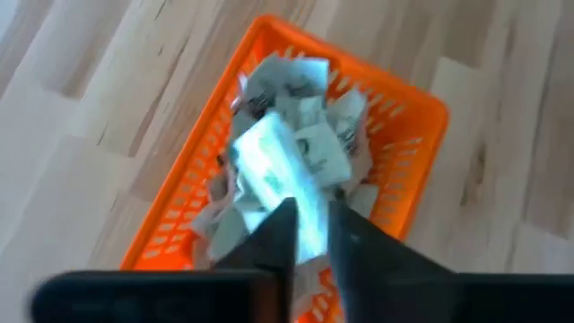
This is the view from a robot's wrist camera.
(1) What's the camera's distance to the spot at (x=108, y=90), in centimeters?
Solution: 19 cm
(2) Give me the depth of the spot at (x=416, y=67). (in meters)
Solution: 0.22 m
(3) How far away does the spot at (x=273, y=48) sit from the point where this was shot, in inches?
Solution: 6 in
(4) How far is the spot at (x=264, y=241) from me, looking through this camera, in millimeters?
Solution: 72 mm
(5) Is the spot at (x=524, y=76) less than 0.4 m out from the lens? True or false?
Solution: true
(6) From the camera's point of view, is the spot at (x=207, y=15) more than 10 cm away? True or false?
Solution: true
